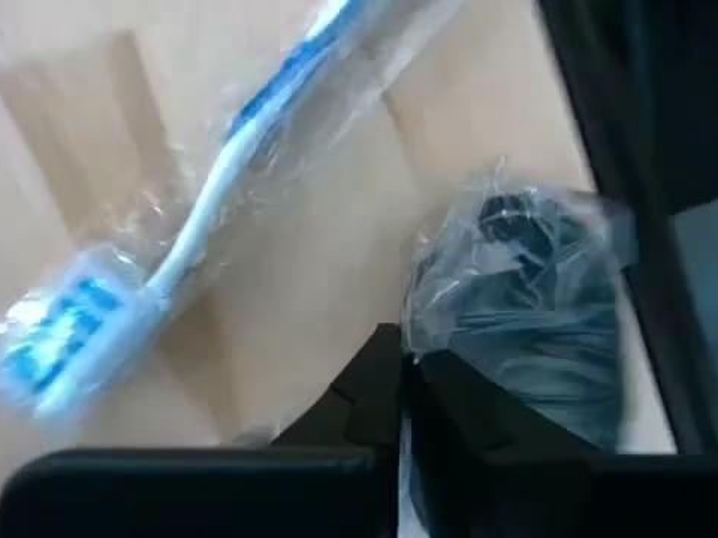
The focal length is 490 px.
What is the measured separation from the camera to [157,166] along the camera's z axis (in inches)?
4.38

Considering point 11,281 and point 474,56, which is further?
point 474,56

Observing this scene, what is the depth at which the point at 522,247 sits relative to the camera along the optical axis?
0.416ft

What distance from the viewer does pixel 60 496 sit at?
0.112 ft

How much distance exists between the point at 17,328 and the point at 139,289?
0.091ft

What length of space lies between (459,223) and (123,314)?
3.26 inches

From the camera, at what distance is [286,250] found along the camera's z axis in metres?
0.120

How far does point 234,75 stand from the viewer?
0.114 m

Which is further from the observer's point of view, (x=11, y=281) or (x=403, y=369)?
(x=11, y=281)

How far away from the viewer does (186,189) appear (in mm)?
113

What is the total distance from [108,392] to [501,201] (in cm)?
10.9

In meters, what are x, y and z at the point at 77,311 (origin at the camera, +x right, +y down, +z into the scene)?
(-0.059, 0.009, 0.100)

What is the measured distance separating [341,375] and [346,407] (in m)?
0.011

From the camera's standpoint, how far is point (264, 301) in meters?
0.120

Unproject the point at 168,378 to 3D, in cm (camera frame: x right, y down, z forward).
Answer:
(-4.6, 2.6, 11.5)

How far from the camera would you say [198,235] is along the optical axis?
104 mm

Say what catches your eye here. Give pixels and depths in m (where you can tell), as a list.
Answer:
- crinkled clear bag (530, 299)
- wrapped blue-and-white toothbrush (172, 224): 0.113 m

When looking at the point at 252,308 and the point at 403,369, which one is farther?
the point at 252,308
